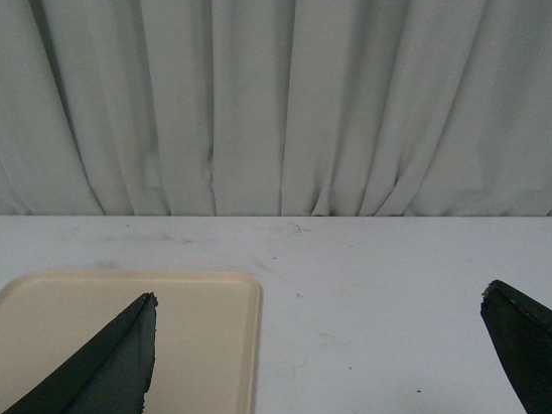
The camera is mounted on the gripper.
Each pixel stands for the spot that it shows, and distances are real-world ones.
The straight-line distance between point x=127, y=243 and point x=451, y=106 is 477 mm.
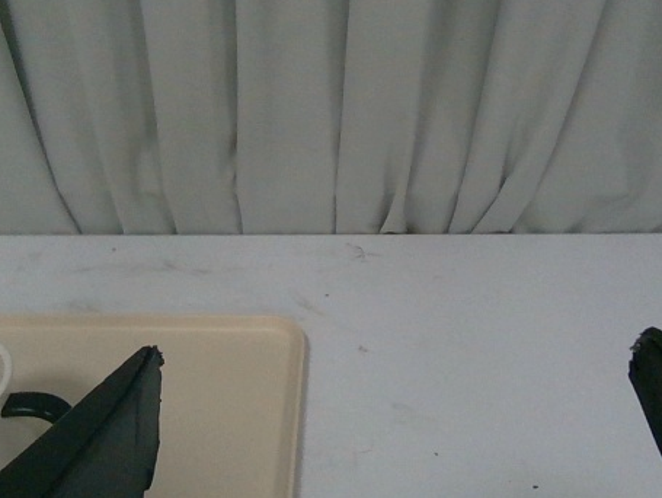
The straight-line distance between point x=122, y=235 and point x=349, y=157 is 270 mm.
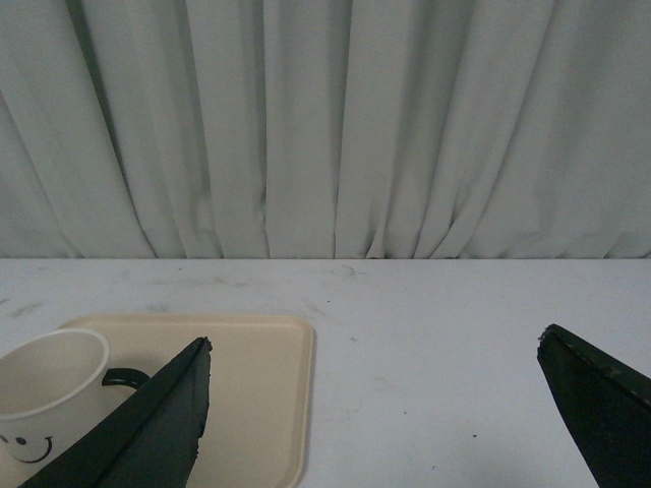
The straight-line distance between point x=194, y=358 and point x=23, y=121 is 556 mm.
